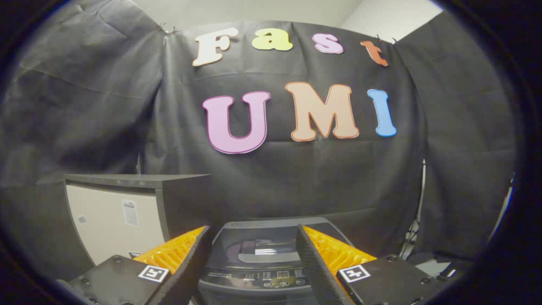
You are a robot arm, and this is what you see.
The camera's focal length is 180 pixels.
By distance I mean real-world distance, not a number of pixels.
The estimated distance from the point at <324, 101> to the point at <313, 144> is 5.4 centimetres.
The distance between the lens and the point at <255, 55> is 18.8 centimetres.
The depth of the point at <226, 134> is 16.6 centimetres.
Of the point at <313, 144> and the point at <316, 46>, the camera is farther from the point at <316, 46>.
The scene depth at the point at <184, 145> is 16.5 centimetres.
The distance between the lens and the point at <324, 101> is 17.3 centimetres.
